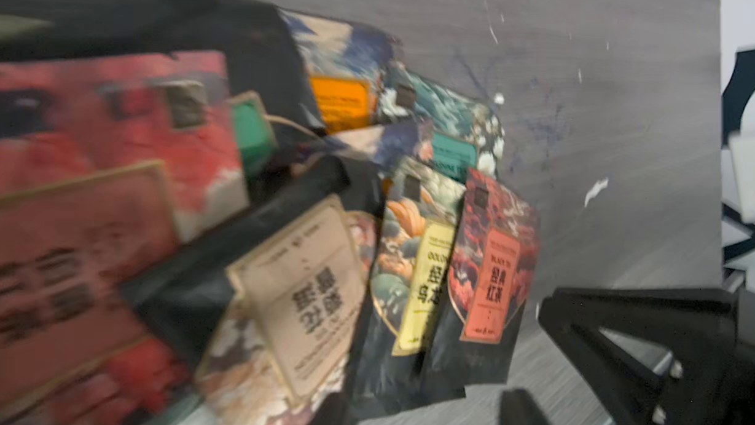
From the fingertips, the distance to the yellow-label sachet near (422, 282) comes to 2.6 in.
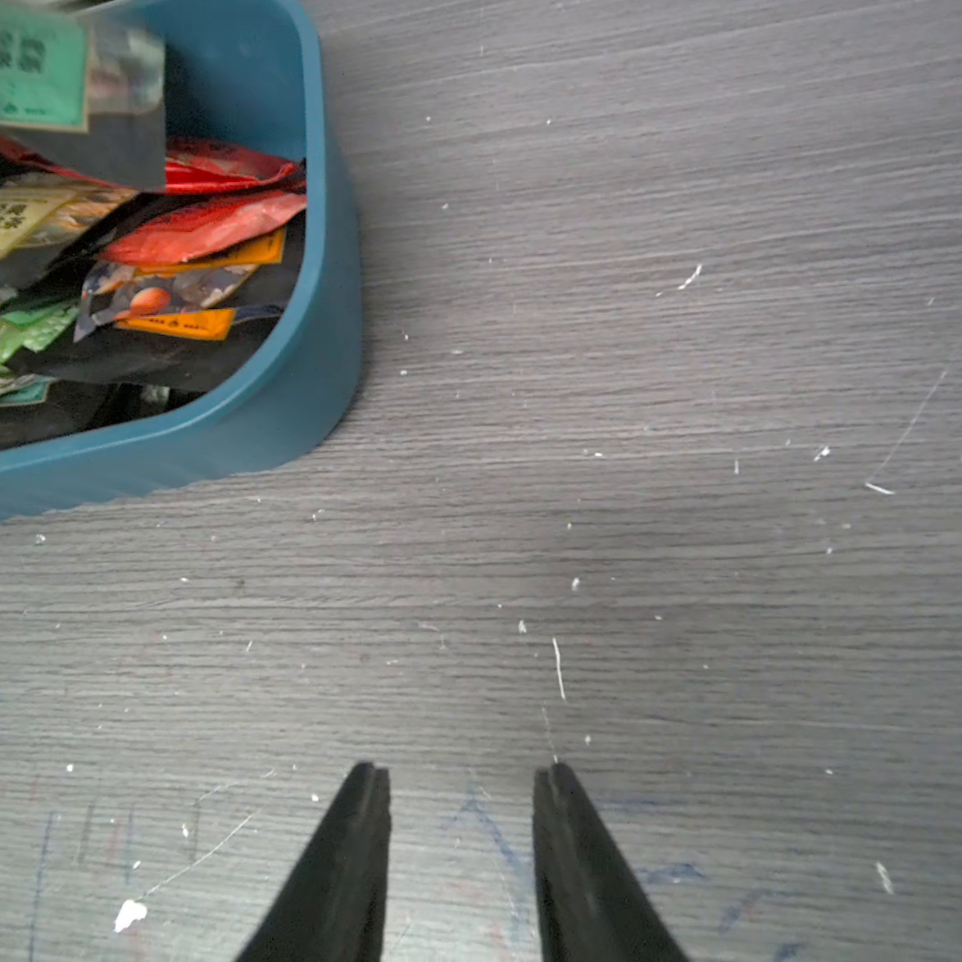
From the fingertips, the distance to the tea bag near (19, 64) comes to 8.2 in.
